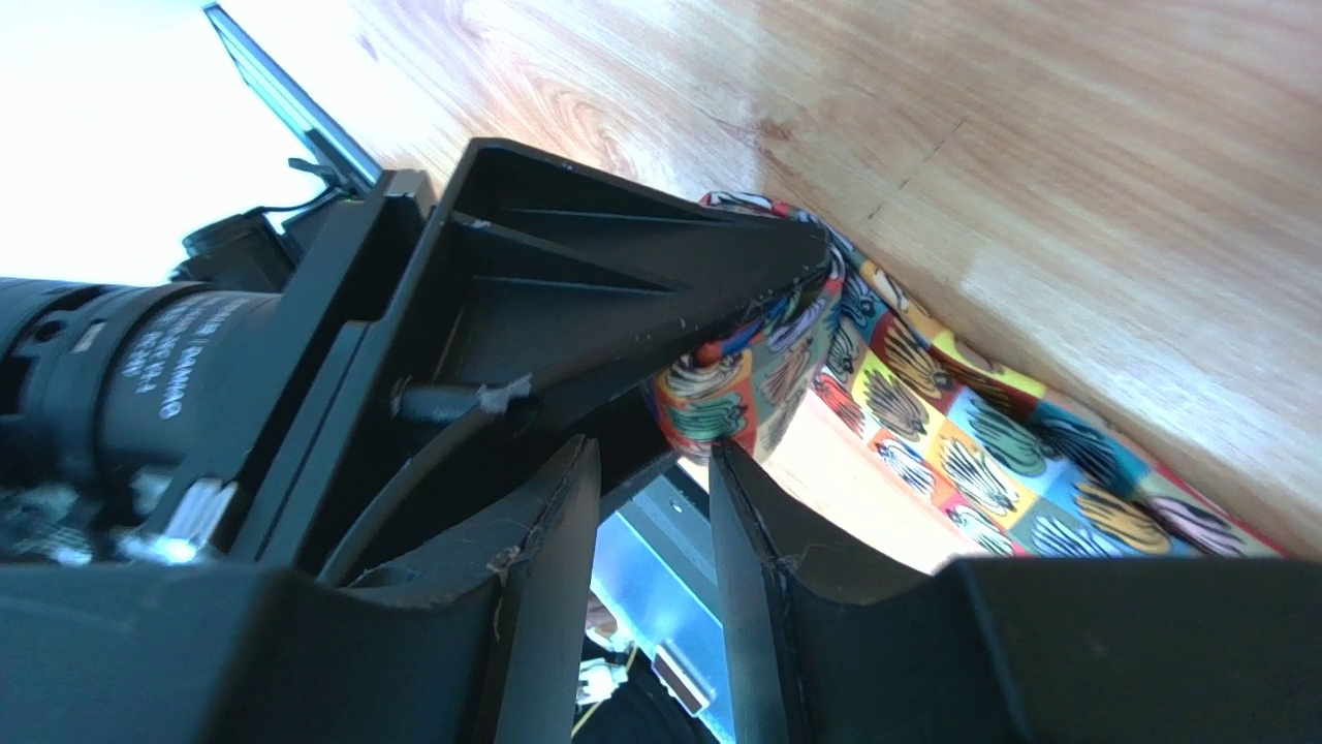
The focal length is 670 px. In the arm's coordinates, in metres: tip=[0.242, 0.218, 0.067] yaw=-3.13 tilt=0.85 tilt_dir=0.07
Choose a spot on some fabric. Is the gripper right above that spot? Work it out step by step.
Fabric: at (998, 451)
Going straight down, the gripper lands at: (818, 316)
Offset right in the picture: about 0.053 m
Offset up in the picture: about 0.011 m, ignoring height (the point only appears below the landing spot because of the viewpoint)
Picture right, in the arm's axes = (cos(yaw), sin(yaw)) = (cos(-3.13), sin(-3.13)) = (-1.000, -0.012)
Picture up, in the arm's axes = (-sin(yaw), cos(yaw)) = (0.012, -1.000)
Move = offset right * picture right + offset up * picture up = 0.053 * (-1.000, -0.012) + 0.011 * (0.012, -1.000) = (-0.053, -0.012) m
Target = tip + move = (0.242, 0.218) + (-0.053, -0.012) = (0.189, 0.206) m
Distance to move = sqrt((-0.053)^2 + (-0.012)^2) = 0.054 m
Lined up (within 0.02 m)? 0.054 >= 0.02, so no
